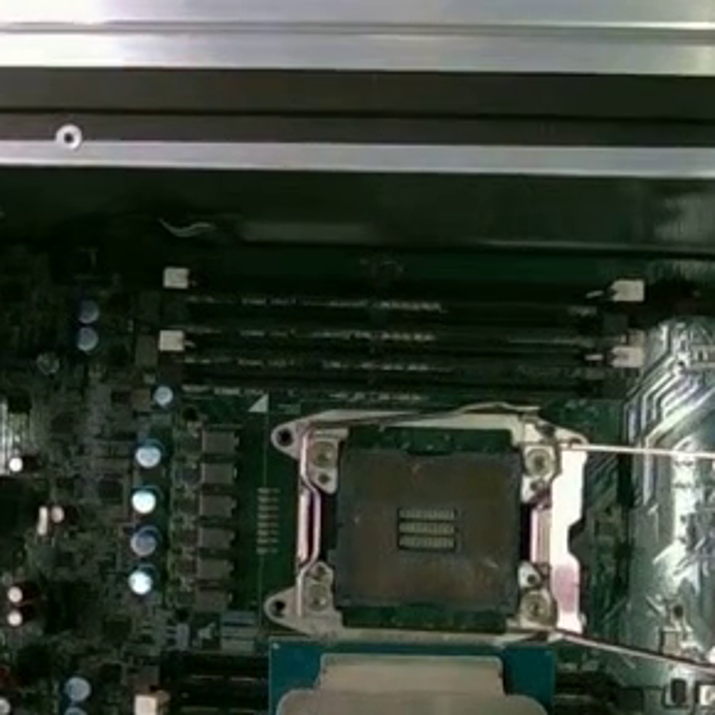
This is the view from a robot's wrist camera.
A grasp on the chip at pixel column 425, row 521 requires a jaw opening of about 0.059 m.
